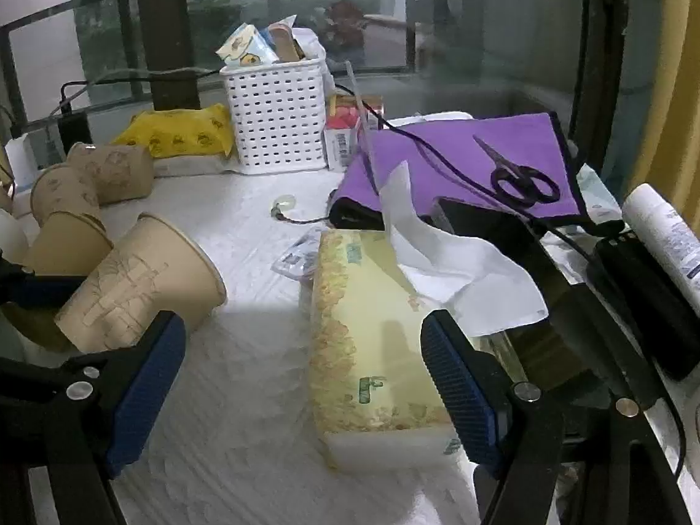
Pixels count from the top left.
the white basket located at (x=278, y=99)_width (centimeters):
9.3
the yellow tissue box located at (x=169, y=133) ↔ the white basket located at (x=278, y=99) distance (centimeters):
12.5
